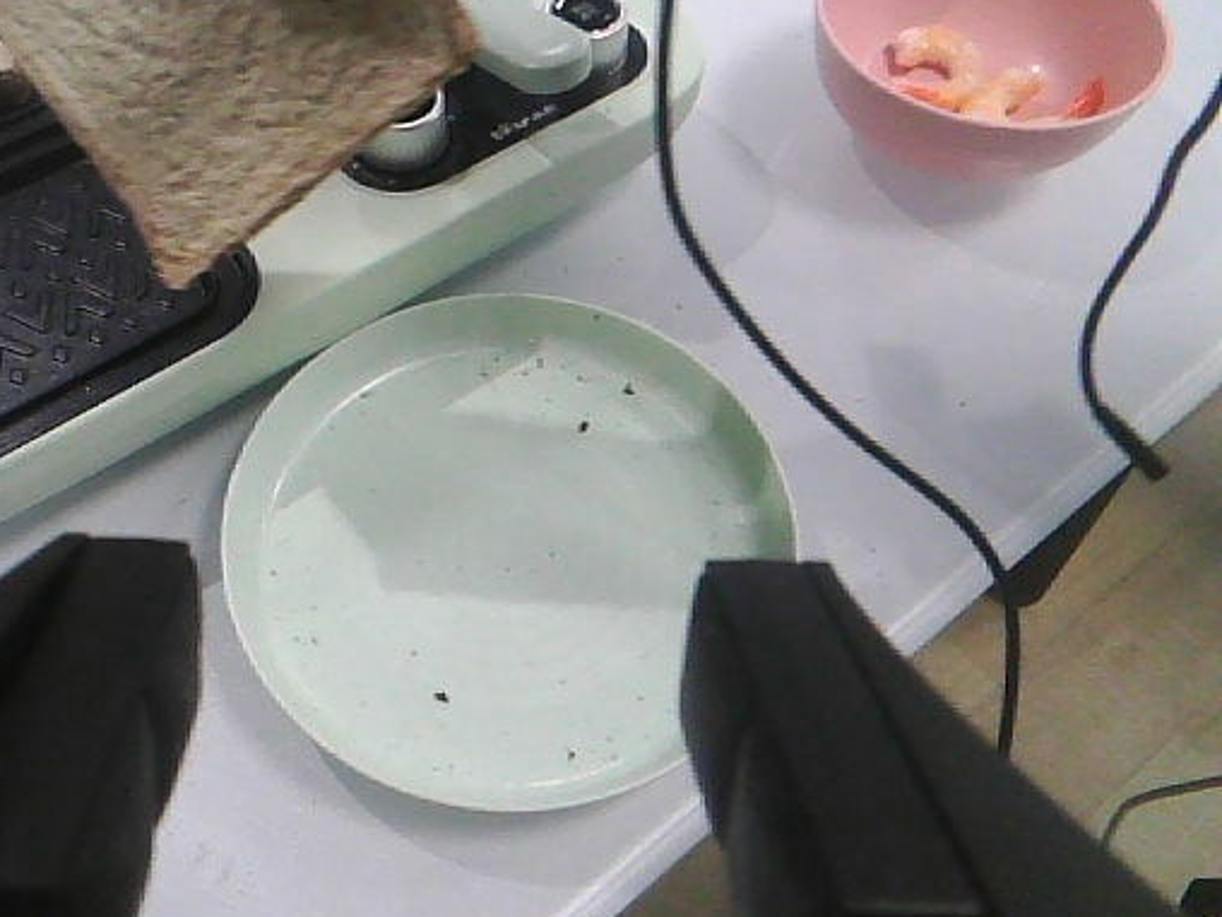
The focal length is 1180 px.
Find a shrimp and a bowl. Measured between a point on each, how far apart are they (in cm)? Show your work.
Shrimp: at (936, 49), depth ≈ 52.0 cm
Bowl: at (1042, 3), depth ≈ 50.9 cm
Gap in the image plane ≈ 4.4 cm
Depth gap = 52.0 - 50.9 = 1.1 cm
Total distance = √(gap in the image plane² + depth gap²) = √(4.4² + 1.1²) = 4.5 cm
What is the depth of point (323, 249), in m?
0.401
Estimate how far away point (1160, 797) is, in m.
1.086
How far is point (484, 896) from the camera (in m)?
0.337
